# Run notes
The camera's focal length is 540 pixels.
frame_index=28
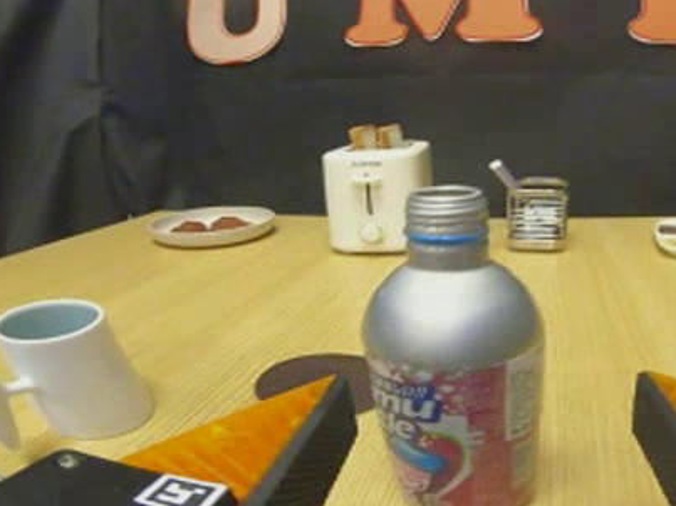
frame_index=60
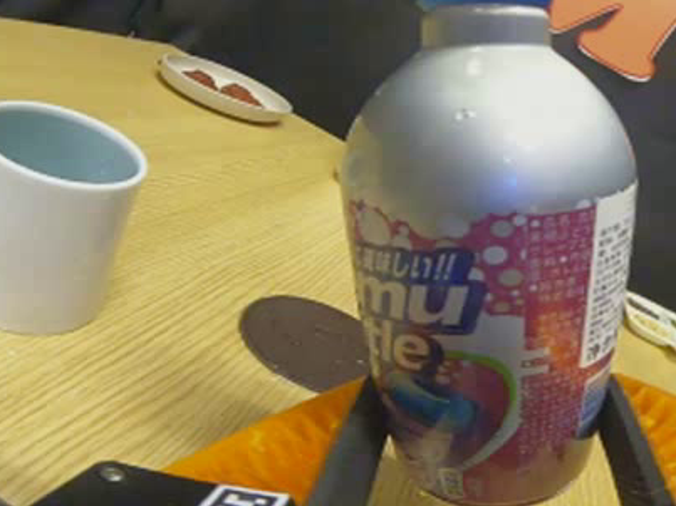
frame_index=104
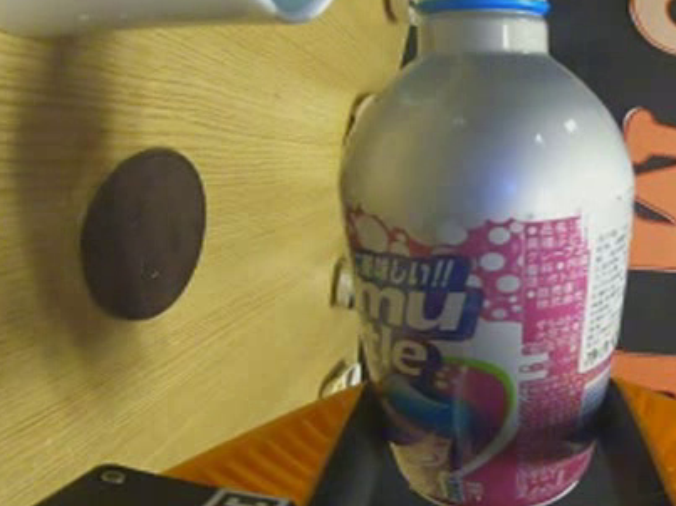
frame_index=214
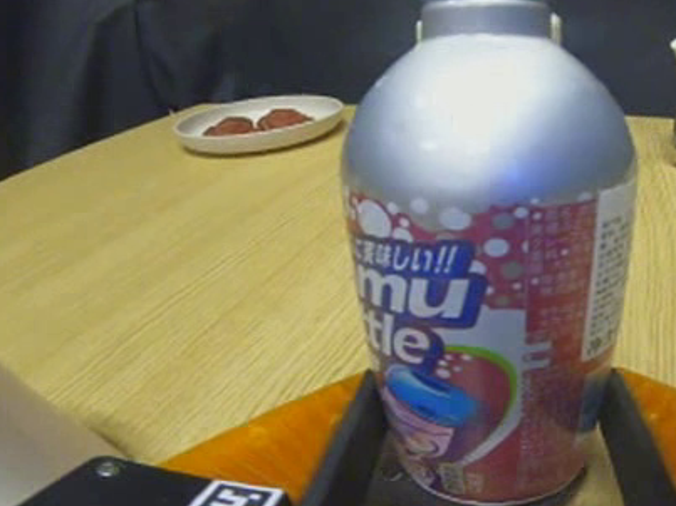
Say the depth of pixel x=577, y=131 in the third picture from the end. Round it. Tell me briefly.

Estimated at 9 centimeters.

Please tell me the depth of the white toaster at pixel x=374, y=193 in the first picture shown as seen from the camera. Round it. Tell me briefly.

Roughly 71 centimeters.

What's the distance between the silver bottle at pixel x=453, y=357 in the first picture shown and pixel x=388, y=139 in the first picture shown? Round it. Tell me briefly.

64 centimeters

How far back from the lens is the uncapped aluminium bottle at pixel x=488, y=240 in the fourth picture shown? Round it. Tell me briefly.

About 10 centimeters.

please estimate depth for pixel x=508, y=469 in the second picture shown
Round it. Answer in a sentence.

That's 12 centimeters.

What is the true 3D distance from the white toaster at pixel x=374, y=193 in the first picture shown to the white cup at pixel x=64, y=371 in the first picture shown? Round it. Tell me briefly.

About 51 centimeters apart.

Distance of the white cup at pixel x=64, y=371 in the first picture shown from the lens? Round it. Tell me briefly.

Close to 28 centimeters.

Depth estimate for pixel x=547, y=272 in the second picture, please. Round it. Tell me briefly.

10 centimeters, roughly.

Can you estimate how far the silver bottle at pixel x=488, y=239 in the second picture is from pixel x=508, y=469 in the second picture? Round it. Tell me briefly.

Approximately 7 centimeters.

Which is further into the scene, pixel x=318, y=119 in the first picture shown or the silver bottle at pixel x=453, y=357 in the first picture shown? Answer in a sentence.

I think pixel x=318, y=119 in the first picture shown.

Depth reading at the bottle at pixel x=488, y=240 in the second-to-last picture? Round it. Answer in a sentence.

It's about 9 centimeters away.

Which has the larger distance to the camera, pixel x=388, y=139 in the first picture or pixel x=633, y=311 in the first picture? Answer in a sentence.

That's pixel x=388, y=139 in the first picture.

